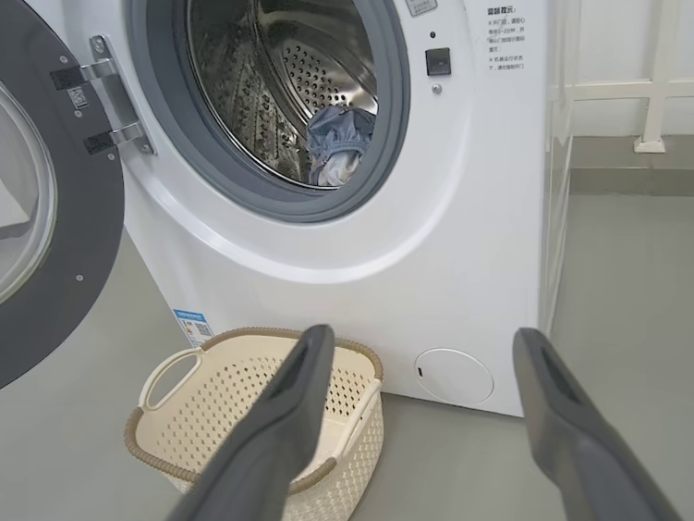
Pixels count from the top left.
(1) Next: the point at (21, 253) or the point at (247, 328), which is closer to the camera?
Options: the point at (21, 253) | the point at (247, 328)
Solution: the point at (21, 253)
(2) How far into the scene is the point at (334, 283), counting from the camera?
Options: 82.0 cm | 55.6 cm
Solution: 55.6 cm
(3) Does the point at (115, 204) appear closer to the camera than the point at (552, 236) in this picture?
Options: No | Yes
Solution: No
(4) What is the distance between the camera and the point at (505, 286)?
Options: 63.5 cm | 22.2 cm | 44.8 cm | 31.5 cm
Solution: 44.8 cm
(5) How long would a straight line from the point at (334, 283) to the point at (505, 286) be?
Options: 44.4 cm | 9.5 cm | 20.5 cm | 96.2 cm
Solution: 20.5 cm
